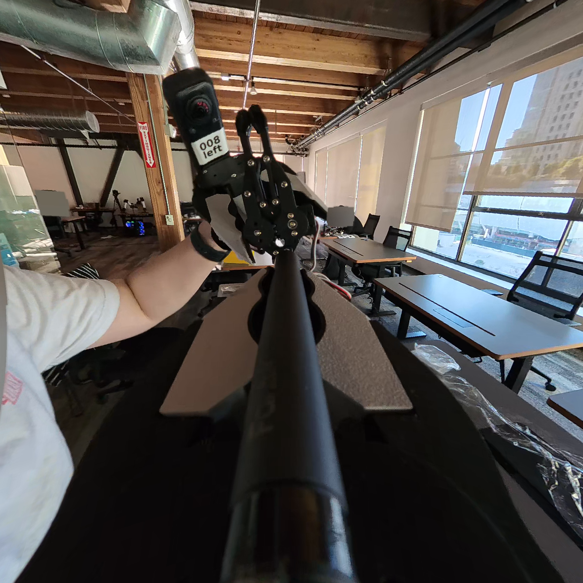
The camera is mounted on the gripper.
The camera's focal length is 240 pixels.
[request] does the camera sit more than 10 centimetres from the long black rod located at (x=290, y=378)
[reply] no
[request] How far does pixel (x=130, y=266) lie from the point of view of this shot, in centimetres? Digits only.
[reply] 489.5
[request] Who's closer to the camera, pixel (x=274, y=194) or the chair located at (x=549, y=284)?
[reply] pixel (x=274, y=194)
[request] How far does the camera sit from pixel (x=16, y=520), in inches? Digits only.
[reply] 8.3
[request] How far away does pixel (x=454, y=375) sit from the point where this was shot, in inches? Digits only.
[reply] 22.6
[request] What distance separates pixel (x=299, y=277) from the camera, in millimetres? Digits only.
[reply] 118
